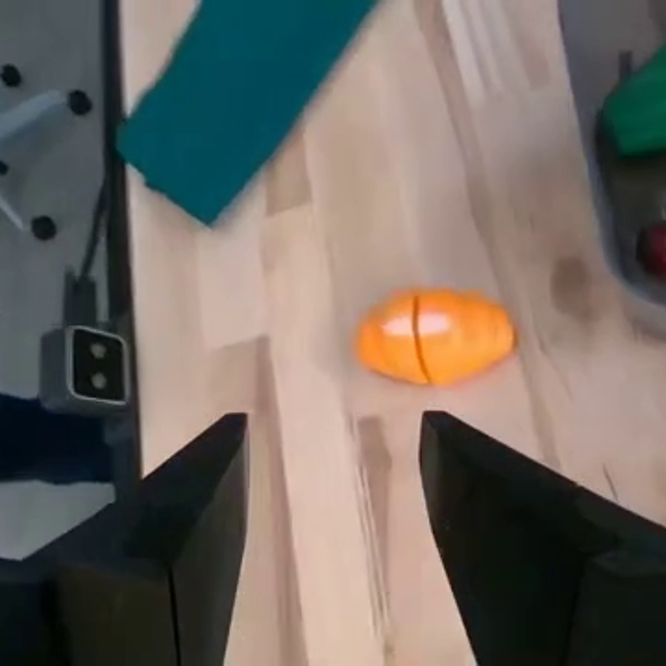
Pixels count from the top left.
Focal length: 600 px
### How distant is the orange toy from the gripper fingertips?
161 millimetres.

